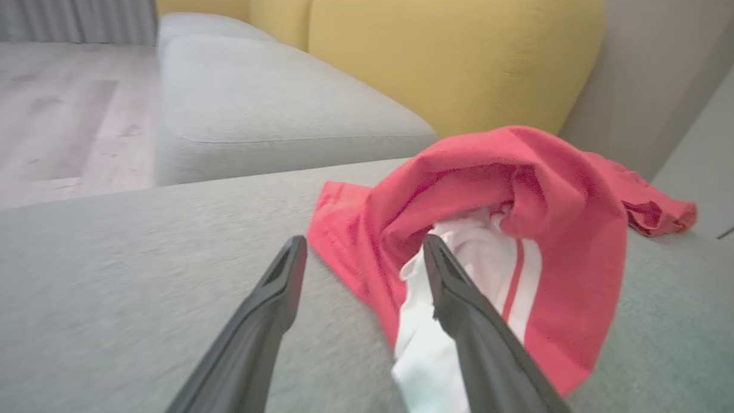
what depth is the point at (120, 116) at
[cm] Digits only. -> 126.6
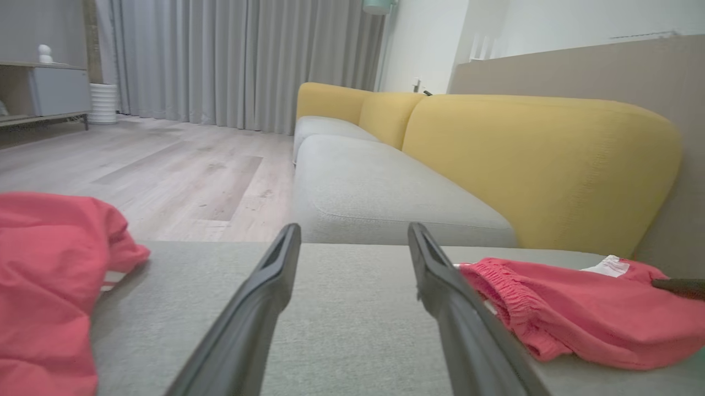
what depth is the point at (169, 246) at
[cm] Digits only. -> 32.1
